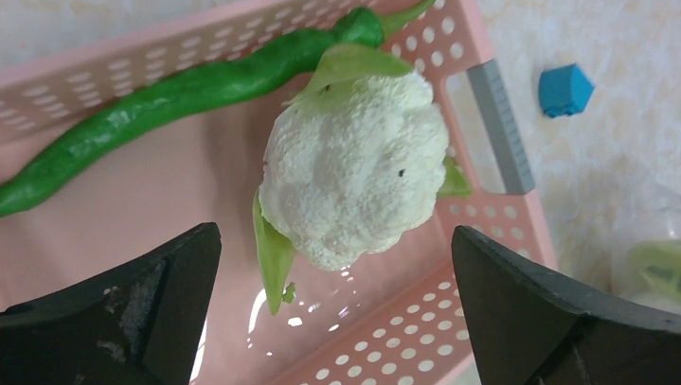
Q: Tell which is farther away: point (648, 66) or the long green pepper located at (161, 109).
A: Point (648, 66).
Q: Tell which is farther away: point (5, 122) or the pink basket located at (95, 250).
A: The pink basket located at (95, 250).
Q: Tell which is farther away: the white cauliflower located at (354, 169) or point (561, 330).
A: The white cauliflower located at (354, 169).
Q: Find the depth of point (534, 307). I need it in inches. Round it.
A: Roughly 3 inches.
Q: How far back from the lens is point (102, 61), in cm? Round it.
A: Roughly 15 centimeters.
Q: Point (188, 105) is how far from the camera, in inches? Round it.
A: Roughly 8 inches.
